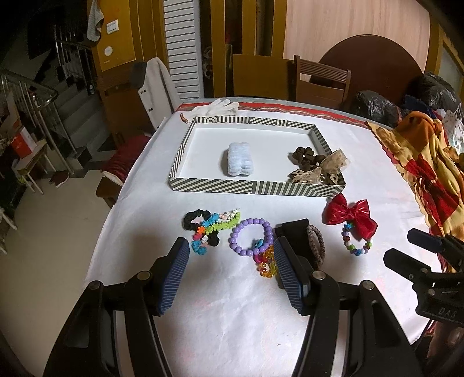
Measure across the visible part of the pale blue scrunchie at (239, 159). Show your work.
Physical size ≈ 4.6 cm
Edges: (227, 159), (252, 159)
Size in the image = 252 - 227 = 25 px
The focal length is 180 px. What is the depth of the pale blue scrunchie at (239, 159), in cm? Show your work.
Depth = focal length · physical size / size in the image = 180 · 4.6 / 25 = 33.1 cm
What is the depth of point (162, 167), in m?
0.367
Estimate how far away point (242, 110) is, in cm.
53.9
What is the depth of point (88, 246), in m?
0.975
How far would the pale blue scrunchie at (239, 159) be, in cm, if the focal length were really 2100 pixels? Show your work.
Depth = focal length · physical size / size in the image = 2100 · 4.6 / 25 = 386.4 cm
